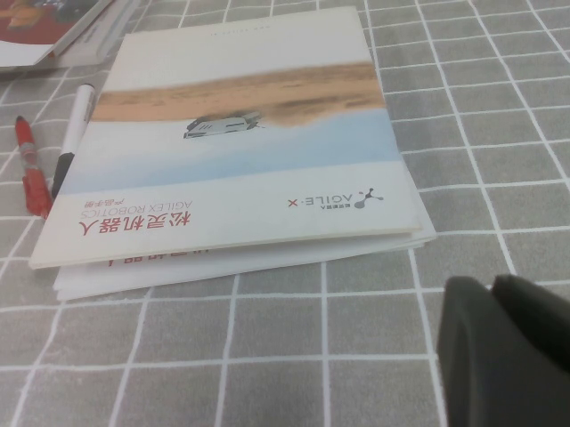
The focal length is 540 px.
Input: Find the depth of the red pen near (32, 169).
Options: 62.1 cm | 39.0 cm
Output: 39.0 cm
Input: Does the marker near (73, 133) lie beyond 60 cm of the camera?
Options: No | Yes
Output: No
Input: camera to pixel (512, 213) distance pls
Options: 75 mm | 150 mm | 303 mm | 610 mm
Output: 303 mm
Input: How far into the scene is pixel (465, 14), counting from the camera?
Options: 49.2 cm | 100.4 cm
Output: 49.2 cm
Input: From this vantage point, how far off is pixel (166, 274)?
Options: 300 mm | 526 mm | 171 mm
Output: 300 mm
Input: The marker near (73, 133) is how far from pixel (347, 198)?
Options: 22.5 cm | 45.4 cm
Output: 22.5 cm
